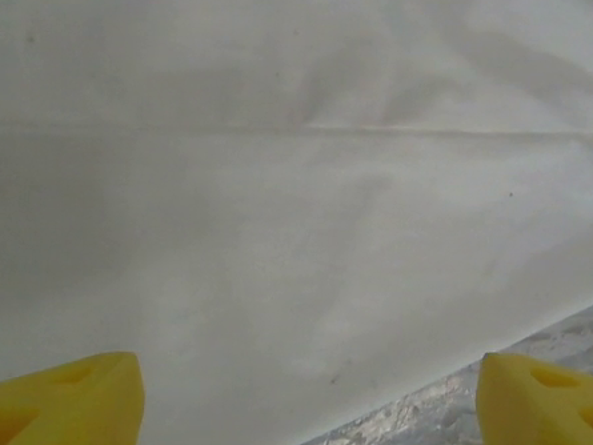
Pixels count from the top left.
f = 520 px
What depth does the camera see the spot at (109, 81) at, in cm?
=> approx. 16.8 centimeters
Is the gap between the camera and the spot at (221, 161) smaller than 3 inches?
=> no
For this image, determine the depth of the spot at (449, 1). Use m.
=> approx. 0.217 meters
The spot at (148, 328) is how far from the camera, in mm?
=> approx. 170 millimeters
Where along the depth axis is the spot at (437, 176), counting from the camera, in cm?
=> approx. 21.0 centimeters
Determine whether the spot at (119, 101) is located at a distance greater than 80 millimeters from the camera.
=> yes
